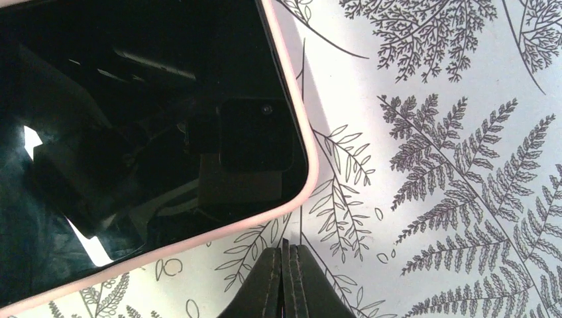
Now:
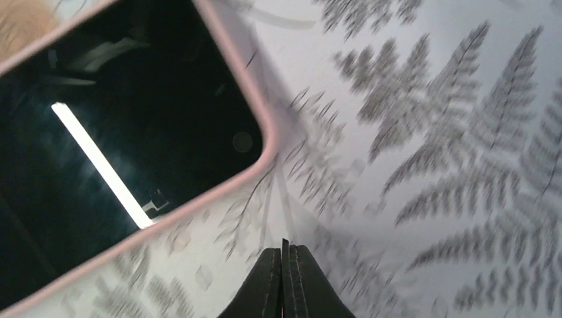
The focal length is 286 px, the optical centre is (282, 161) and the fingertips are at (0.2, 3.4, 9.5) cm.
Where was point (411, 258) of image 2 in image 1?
[407, 308]
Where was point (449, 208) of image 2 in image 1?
[449, 265]
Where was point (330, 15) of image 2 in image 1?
[385, 54]
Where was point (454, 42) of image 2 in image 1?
[486, 111]
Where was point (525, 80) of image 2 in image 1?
[531, 160]
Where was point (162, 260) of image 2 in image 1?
[145, 287]
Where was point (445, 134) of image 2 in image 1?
[460, 196]
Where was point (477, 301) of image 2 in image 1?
out of view
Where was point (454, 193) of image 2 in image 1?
[456, 253]
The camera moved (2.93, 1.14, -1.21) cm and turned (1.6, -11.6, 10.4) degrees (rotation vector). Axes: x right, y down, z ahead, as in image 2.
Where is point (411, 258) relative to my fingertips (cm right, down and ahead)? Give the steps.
Same point in image 1: (407, 308)
Lens distortion: small
With the camera's turn undone = (407, 308) rotated by (-1.6, 11.6, -10.4) degrees = (517, 304)
Parallax in x = 517 - 411 = 106 px
Pixels from centre = 517 - 282 = 235 px
Depth = (focal length · move right - pixels from centre · move ahead) / parallax = (286 · 2.93 - 235 · (-1.21)) / 106 = (837.98 - (-284.35)) / 106 = 1122.33 / 106 = 10.6 cm
Right of the camera = (x - centre x) · depth / focal length = (411 - 282) · 10.6 / 286 = 4.8 cm
Down from the camera = (y - centre y) · depth / focal length = (258 - 161) · 10.6 / 286 = 3.6 cm
Offset = (right, down, depth) - fingertips = (4.8, 3.6, 10.6) - (0.2, 3.4, 9.5) = (4.6, 0.2, 1.1) cm
Between the fingers? maybe
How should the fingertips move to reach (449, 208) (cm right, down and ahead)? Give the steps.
Same point in image 1: (449, 265)
Lens distortion: small
With the camera's turn undone = (449, 265) rotated by (-1.6, 11.6, -10.4) degrees = (562, 249)
Parallax in x = 562 - 449 = 113 px
Pixels from centre = 562 - 282 = 280 px
Depth = (focal length · move right - pixels from centre · move ahead) / parallax = (286 · 2.93 - 280 · (-1.21)) / 113 = (837.98 - (-338.8)) / 113 = 1176.78 / 113 = 10.4 cm
Right of the camera = (x - centre x) · depth / focal length = (449 - 282) · 10.4 / 286 = 6.1 cm
Down from the camera = (y - centre y) · depth / focal length = (208 - 161) · 10.4 / 286 = 1.7 cm
Offset = (right, down, depth) - fingertips = (6.1, 1.7, 10.4) - (0.2, 3.4, 9.5) = (5.9, -1.7, 0.9) cm
Between the fingers? no
